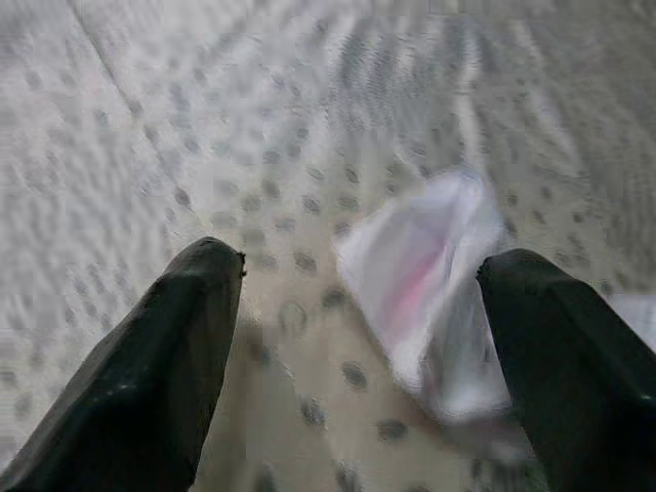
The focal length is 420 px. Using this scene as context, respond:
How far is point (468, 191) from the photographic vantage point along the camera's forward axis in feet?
0.40

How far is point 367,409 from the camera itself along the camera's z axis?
0.363 ft

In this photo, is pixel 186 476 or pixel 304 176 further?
pixel 304 176

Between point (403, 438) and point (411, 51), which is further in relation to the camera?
point (411, 51)

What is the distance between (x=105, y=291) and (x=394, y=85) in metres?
0.18

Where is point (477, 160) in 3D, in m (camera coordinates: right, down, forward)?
(0.074, -0.042, 0.207)

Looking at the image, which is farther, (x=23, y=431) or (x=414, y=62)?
(x=414, y=62)

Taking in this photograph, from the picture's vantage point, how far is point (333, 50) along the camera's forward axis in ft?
0.79

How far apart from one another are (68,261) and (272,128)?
96 millimetres

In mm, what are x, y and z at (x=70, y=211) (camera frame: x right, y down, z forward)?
(-79, -10, 127)

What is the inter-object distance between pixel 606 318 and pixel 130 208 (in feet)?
0.42

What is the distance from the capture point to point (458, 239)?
0.385ft

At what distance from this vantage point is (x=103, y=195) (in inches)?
5.26

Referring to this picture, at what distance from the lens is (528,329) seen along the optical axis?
7.8cm

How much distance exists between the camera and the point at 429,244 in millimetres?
120

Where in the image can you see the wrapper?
[425,298]

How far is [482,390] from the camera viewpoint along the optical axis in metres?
0.11
